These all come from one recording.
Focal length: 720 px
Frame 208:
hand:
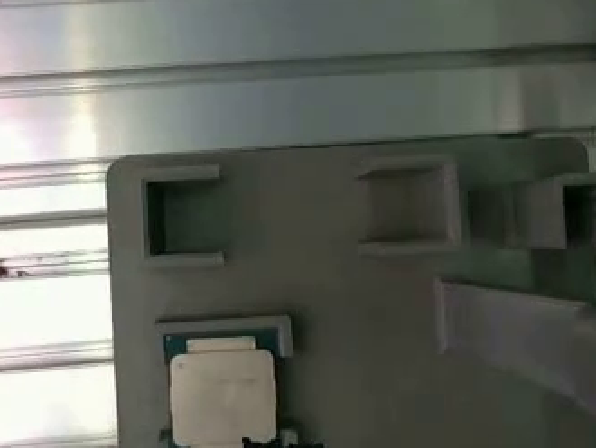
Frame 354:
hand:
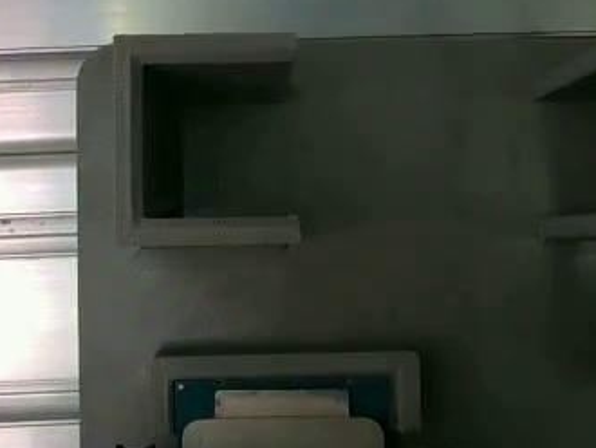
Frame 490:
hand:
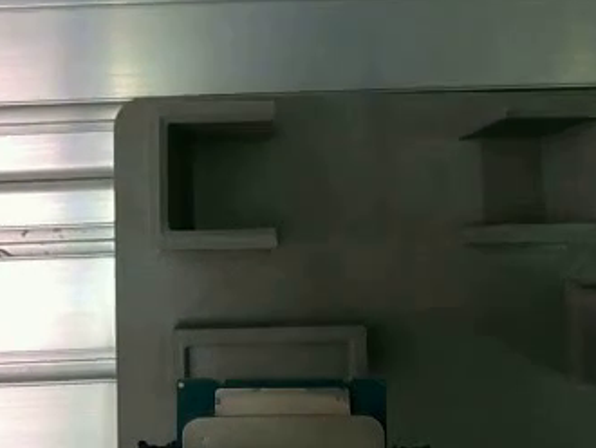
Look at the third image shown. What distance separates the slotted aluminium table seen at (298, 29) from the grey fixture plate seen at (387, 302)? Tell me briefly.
About 3.6 in apart.

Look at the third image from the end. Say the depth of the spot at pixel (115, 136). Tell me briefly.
Roughly 12.1 in.

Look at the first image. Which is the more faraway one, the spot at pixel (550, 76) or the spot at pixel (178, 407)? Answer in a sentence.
The spot at pixel (550, 76), it's more distant.

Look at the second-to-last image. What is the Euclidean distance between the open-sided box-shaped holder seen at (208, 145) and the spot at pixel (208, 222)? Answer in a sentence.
They're about 1.7 in apart.

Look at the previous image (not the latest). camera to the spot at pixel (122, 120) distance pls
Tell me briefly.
About 5.0 in.

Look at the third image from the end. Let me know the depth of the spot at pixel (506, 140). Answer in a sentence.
I'd estimate 13.0 in.

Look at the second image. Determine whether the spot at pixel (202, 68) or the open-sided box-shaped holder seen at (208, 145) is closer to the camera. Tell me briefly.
The spot at pixel (202, 68), it seems.

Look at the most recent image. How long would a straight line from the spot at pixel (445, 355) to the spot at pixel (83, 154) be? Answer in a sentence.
It's about 5.1 in.

